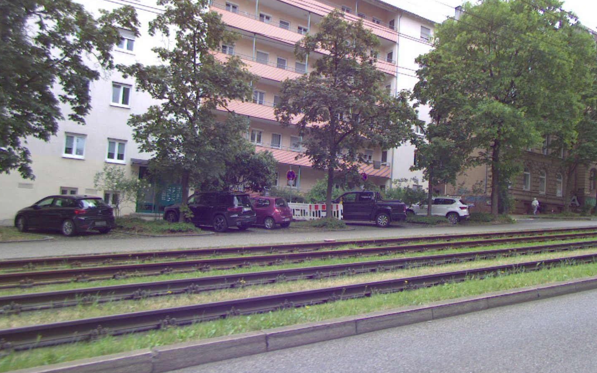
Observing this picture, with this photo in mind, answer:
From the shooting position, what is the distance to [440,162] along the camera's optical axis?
2710 centimetres

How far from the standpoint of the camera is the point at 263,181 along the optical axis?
25.6 metres

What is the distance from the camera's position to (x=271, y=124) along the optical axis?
3050 centimetres

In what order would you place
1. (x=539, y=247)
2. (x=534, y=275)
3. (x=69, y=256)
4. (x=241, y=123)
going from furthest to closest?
(x=241, y=123) → (x=539, y=247) → (x=69, y=256) → (x=534, y=275)

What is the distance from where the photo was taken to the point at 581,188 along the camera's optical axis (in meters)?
44.5

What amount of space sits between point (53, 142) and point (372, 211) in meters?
16.1

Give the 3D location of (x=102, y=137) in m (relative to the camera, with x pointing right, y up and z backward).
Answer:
(-9.83, 2.35, -20.58)

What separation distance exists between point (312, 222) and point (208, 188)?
689 cm

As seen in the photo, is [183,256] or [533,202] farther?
[533,202]

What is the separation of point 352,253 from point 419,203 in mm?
17471

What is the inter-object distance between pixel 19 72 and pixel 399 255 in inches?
562

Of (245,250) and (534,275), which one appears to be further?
(245,250)

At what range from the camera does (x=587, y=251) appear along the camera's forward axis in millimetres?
11110

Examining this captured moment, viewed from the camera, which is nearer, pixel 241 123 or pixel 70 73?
pixel 70 73

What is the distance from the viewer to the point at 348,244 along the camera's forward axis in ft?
37.3

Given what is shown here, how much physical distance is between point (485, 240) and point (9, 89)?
51.2 ft

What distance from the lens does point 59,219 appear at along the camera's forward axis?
14.6 m

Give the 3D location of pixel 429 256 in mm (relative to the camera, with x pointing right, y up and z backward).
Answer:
(2827, -1465, -8999)

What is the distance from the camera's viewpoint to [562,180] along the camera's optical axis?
42553 mm

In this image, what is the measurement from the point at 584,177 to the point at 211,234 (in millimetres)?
39580

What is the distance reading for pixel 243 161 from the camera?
23.9 metres

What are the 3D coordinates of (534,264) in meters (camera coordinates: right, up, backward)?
(4.69, -1.48, -8.26)

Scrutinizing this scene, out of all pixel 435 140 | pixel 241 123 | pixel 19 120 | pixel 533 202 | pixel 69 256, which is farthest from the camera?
pixel 533 202
